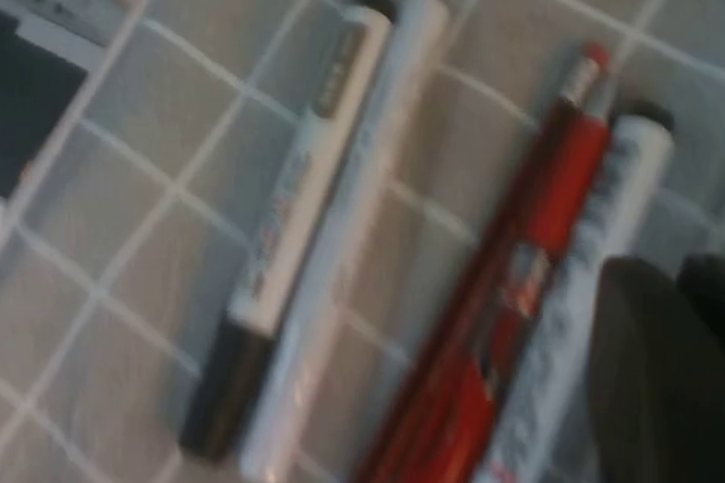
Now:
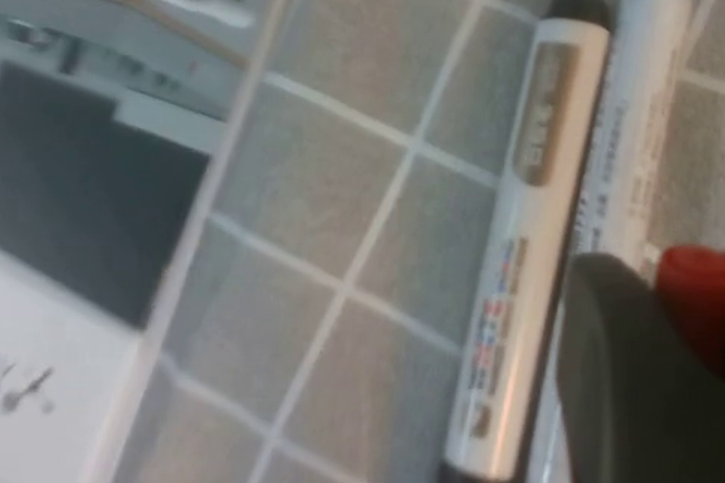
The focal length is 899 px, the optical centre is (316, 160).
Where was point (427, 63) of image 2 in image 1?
[265, 29]
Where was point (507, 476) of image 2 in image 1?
[268, 325]
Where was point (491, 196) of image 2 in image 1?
[293, 131]
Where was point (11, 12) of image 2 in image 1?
out of view
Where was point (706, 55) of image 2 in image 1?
[455, 54]
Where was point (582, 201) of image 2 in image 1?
[355, 136]
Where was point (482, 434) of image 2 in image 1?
[255, 295]
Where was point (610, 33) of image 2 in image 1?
[392, 23]
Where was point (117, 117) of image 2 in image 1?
[17, 32]
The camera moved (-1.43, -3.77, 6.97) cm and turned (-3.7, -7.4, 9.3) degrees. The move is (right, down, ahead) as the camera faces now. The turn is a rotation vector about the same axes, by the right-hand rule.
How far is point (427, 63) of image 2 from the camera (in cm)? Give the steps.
In image 1: (265, 29)
Lens distortion: small
Corrected for the turn = (265, 29) rotated by (3.7, 7.4, -9.3) degrees = (355, -30)
Parallax in y = -30 − 63 = -93 px
Pixels from centre = -30 − 160 = -190 px
Depth = (focal length × move down − pixels from centre × move ahead) ÷ parallax = (899 × (-3.77) − (-190) × 6.97) ÷ (-93) = (-3389.23 − (-1324.3)) ÷ (-93) = -2064.93 ÷ (-93) = 22.2 cm
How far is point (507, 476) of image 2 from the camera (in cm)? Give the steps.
In image 1: (268, 325)
Lens distortion: small
Corrected for the turn = (268, 325) rotated by (3.7, 7.4, -9.3) degrees = (406, 262)
Parallax in y = 262 − 476 = -214 px
Pixels from centre = 262 − 160 = 102 px
Depth = (focal length × move down − pixels from centre × move ahead) ÷ parallax = (899 × (-3.77) − 102 × 6.97) ÷ (-214) = (-3389.23 − 710.94) ÷ (-214) = -4100.17 ÷ (-214) = 19.2 cm
